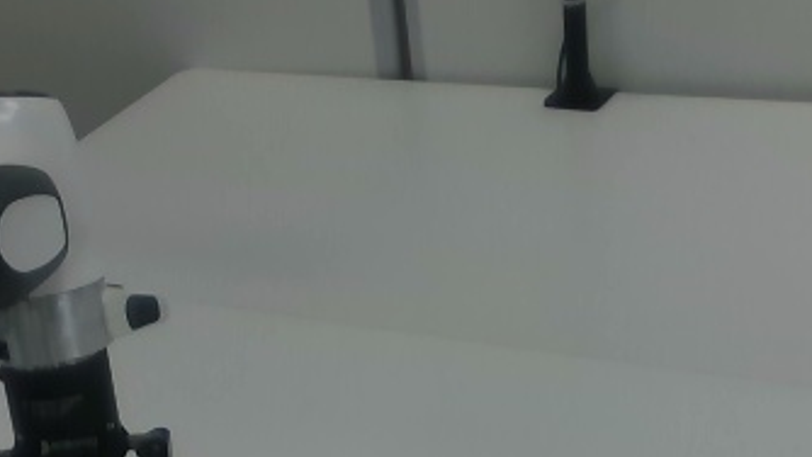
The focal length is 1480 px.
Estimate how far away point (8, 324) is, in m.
0.994
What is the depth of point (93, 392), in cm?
102.9
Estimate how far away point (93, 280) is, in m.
1.013
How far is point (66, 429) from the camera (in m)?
1.023
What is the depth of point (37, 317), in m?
0.991
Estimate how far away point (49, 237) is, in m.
0.942
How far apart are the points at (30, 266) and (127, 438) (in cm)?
18.1
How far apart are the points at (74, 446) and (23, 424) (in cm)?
4.3
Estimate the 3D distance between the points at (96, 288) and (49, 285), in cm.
3.9
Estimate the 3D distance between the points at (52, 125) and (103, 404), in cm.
19.7
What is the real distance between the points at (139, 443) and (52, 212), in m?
0.194
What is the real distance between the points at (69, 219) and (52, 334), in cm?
7.8
